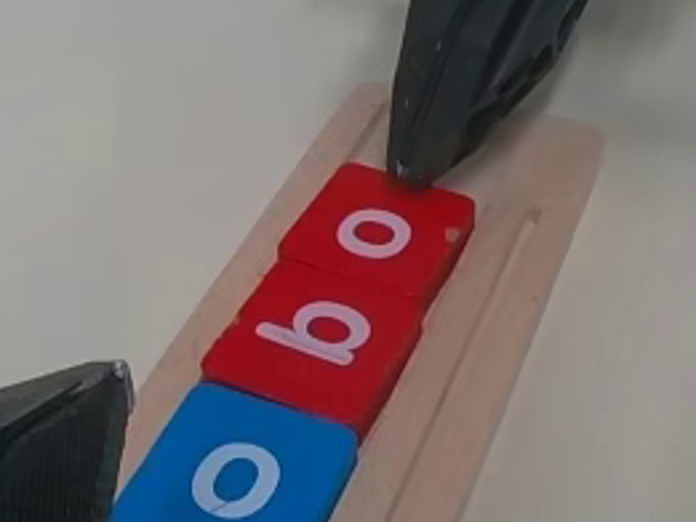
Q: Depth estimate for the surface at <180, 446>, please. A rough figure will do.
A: 17 cm
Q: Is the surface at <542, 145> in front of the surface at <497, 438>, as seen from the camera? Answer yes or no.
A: No
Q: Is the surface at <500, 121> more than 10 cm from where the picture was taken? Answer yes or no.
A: Yes
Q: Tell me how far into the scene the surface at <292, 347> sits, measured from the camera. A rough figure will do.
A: 19 cm
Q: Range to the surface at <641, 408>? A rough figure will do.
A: 19 cm
